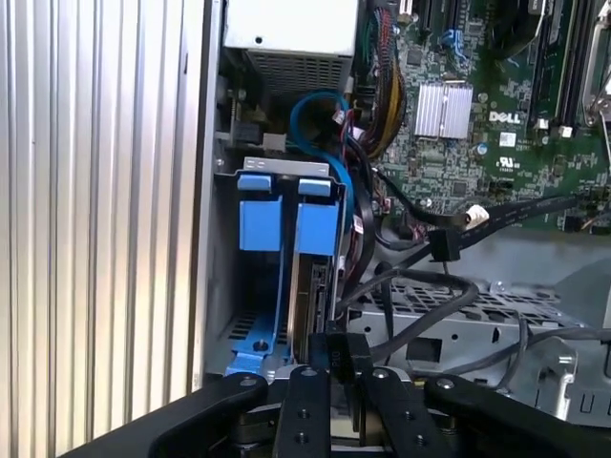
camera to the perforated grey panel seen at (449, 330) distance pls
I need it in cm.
26 centimetres.

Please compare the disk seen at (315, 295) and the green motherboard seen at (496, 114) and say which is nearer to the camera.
It looks like the disk is nearer.

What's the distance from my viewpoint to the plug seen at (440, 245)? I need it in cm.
The camera is 16 centimetres from the plug seen at (440, 245).

